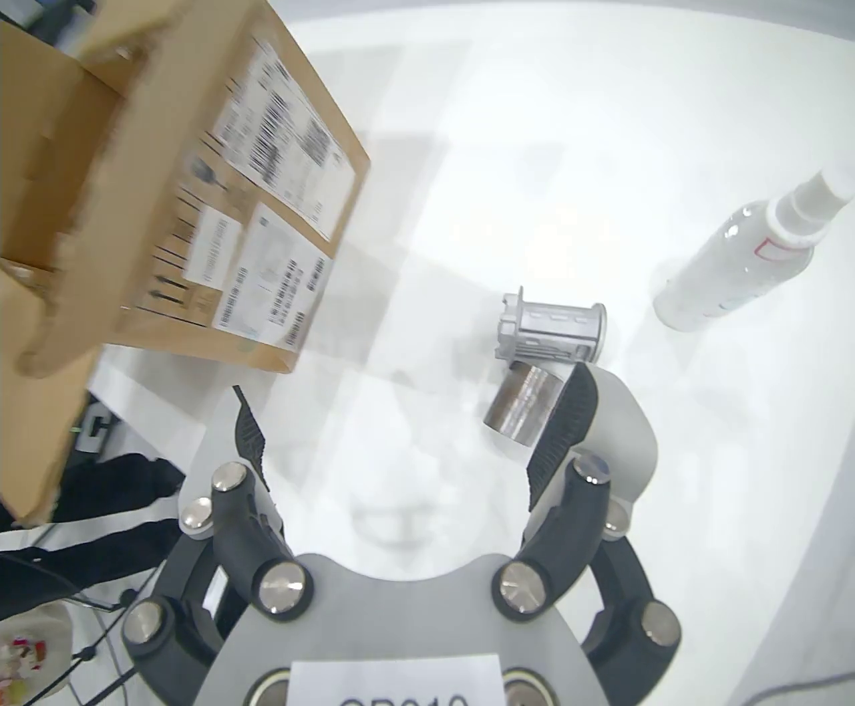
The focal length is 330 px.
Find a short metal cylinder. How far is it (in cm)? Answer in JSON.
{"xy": [518, 403], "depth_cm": 22.3}
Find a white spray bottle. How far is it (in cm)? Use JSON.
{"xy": [735, 271], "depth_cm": 14.1}
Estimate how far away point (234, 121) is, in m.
0.203
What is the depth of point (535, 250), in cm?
26.3
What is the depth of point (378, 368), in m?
0.294
